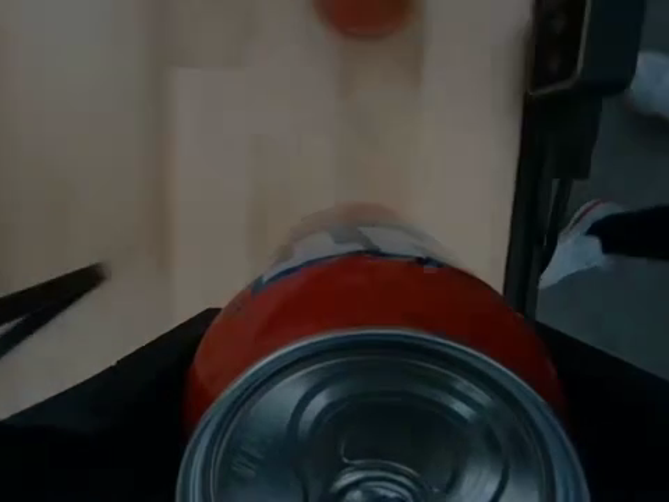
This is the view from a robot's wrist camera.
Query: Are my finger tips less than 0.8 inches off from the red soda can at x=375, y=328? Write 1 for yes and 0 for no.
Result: 0
